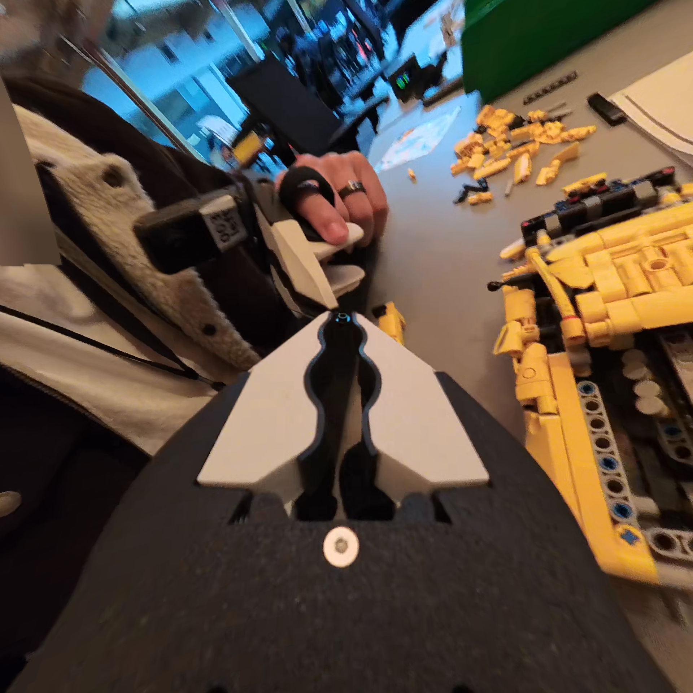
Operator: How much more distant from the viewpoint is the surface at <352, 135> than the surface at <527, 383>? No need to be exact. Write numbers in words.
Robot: Seventy-six centimetres
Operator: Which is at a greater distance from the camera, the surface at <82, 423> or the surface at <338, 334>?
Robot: The surface at <82, 423>
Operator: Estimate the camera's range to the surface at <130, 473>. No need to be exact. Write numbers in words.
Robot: Twenty-five centimetres
